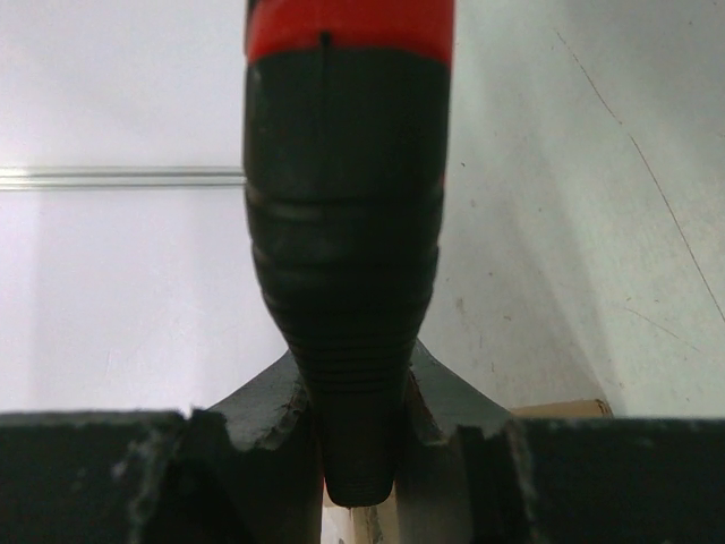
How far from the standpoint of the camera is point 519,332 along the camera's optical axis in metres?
0.27

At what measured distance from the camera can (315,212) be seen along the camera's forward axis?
0.06 meters

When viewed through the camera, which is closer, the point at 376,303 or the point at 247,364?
the point at 376,303

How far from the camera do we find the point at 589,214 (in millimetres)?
218

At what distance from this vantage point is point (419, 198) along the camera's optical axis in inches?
2.37

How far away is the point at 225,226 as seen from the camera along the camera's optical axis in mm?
903

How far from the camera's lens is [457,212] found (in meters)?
0.34

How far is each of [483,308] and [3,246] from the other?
80.3 cm

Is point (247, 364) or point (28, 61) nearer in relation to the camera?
point (28, 61)

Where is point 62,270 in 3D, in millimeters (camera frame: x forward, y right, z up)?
(788, -489, 3)

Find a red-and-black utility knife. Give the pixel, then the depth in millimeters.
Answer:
[348,226], 60 millimeters

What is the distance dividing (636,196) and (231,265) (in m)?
0.77

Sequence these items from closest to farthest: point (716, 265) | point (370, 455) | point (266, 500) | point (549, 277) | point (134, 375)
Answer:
1. point (266, 500)
2. point (370, 455)
3. point (716, 265)
4. point (549, 277)
5. point (134, 375)

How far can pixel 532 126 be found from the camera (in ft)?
0.83

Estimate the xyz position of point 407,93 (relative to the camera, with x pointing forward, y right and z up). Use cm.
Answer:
(5.4, 0.5, 2.0)

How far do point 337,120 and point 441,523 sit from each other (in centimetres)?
5.0

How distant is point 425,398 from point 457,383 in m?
0.01

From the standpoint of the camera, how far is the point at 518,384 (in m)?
0.28
